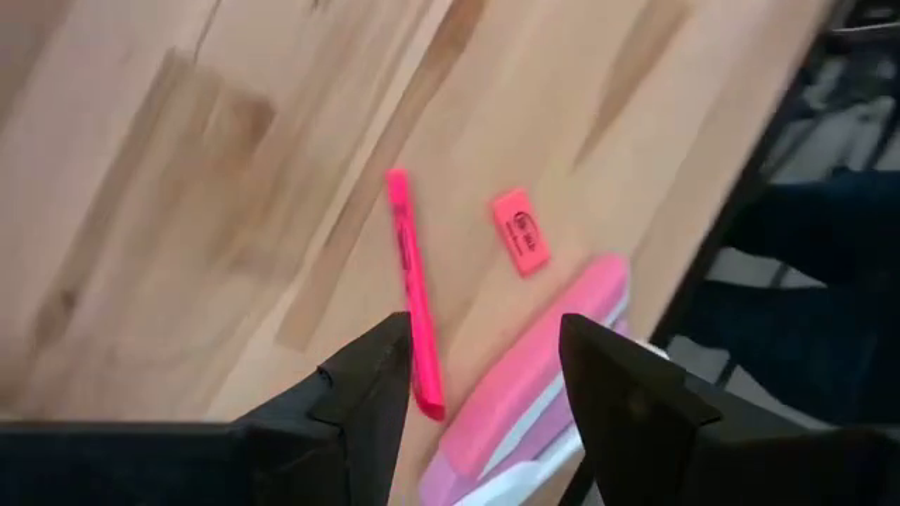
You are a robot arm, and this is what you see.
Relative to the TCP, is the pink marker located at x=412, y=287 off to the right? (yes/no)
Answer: No.
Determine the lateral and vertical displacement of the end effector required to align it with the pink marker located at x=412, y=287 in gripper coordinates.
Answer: Go 3.1 cm to the left and 4.0 cm down.
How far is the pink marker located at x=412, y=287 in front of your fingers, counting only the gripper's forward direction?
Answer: 12.0 cm ahead.
